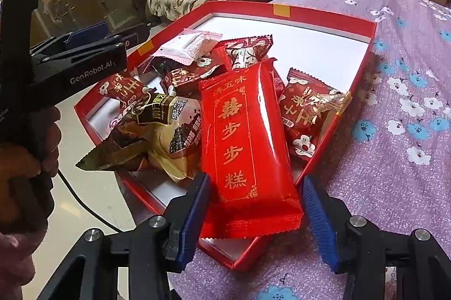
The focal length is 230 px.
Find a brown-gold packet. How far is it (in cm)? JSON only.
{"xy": [170, 130], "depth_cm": 14.6}
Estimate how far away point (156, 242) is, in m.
0.064
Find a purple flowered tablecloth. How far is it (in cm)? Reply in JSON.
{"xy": [436, 122], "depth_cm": 16.1}
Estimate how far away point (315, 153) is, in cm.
12.9
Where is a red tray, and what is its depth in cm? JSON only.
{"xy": [323, 14], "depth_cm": 24.6}
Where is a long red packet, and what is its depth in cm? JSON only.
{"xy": [248, 137], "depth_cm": 12.2}
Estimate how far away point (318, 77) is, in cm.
21.1
